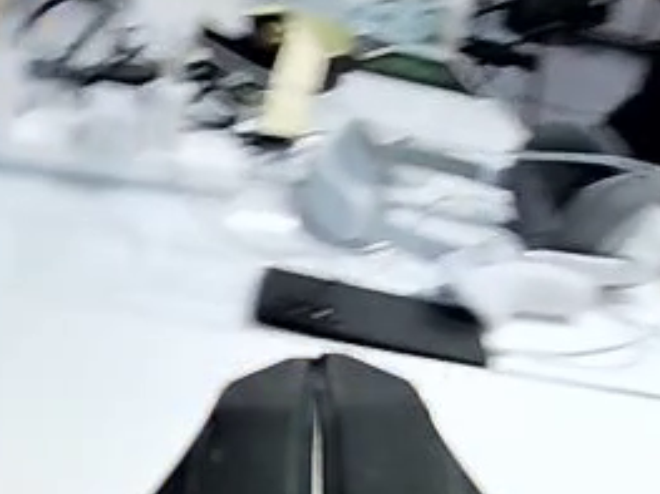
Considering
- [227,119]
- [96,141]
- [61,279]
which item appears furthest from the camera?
[227,119]

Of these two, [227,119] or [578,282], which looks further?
[227,119]

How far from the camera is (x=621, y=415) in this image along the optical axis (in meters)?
0.467

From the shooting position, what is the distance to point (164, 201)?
0.605 metres

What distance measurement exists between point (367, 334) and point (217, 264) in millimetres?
125

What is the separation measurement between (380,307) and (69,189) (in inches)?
10.21

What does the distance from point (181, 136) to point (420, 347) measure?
11.31 inches

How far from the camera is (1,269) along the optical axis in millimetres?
453

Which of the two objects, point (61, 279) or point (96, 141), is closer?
point (61, 279)

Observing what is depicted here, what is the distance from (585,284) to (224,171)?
0.985ft

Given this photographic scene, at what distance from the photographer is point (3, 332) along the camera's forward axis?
0.393m

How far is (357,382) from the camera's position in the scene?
8.4 centimetres

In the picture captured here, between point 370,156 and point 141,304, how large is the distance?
25.1 centimetres

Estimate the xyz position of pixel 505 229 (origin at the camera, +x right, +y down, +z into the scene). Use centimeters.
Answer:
(16.4, -1.5, 72.9)

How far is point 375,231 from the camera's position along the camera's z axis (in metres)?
0.602

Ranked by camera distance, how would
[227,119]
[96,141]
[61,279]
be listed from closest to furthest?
[61,279], [96,141], [227,119]

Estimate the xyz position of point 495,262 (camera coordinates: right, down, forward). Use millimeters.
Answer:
(116, 12, 546)

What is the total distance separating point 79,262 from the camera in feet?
1.598

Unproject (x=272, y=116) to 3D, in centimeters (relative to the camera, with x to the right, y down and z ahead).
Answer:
(-6.3, -13.9, 85.2)

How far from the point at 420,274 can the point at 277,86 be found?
43.1cm

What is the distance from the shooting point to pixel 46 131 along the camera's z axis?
600mm

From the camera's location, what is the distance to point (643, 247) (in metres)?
0.604
